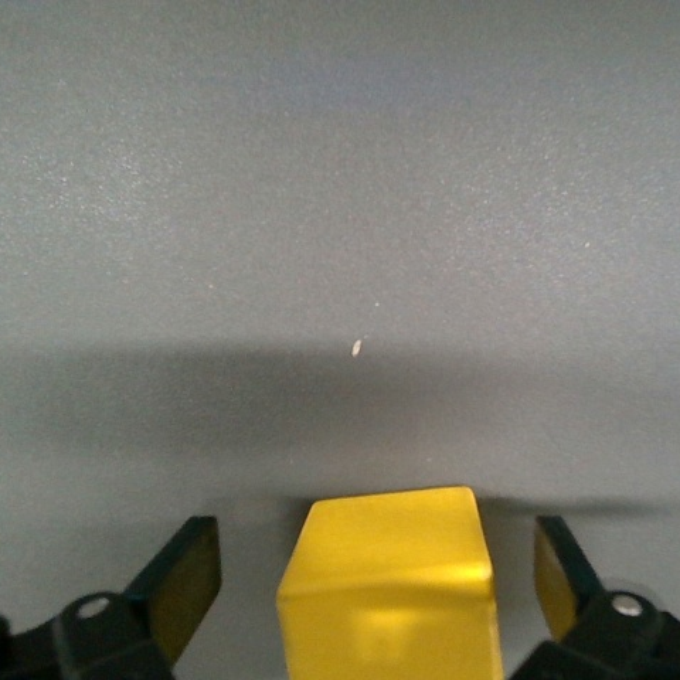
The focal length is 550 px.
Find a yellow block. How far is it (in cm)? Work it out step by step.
Position in the image: (387, 594)
Opposite edges: (277, 601), (492, 581)
Span in pixels = √((492 − 277)² + (601 − 581)²) = 216 px
True span ≈ 4.9 cm
Depth = focal length × true span / span in pixels = 550 × 4.9 / 216 = 12.5 cm
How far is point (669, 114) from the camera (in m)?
0.159
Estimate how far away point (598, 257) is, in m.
0.163
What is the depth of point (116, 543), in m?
0.174
